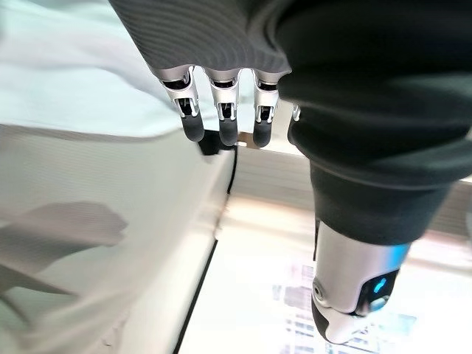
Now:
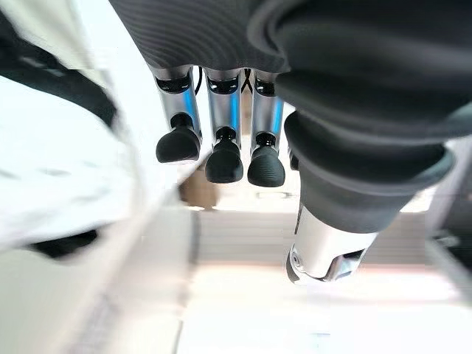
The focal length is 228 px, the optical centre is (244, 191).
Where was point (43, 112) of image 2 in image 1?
hidden
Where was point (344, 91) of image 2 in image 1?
on the gripper
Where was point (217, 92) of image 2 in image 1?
moved
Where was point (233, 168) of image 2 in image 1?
moved
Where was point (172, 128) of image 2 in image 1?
moved
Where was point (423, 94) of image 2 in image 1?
on the gripper
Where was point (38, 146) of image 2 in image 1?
hidden
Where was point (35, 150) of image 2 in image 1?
hidden
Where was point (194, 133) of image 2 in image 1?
moved
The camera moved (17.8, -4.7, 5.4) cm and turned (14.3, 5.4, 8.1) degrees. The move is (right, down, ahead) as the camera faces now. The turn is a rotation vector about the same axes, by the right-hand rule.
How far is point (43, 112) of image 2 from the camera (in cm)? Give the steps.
In image 1: hidden, so can't triangulate
Depth by eye ~ 29.5 cm
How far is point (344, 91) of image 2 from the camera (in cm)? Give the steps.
In image 1: it moves with the camera, so can't triangulate
Depth by eye ~ 4.9 cm
